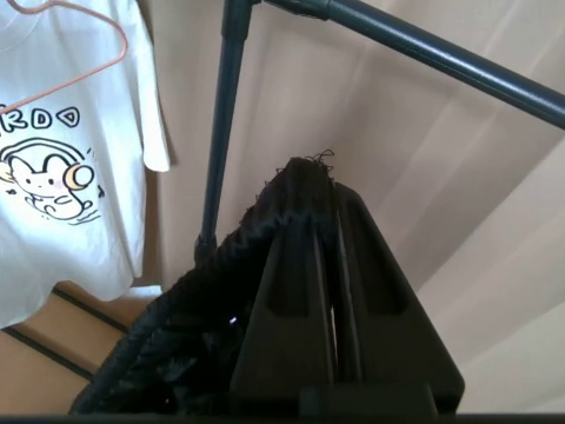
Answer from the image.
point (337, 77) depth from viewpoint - 55.7 cm
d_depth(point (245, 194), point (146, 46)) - 19.1 cm
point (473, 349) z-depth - 86.9 cm
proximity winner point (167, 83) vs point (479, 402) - Point (167, 83)
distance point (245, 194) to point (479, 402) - 84.9 cm
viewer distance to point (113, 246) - 87.8 cm
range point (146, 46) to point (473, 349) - 91.4 cm
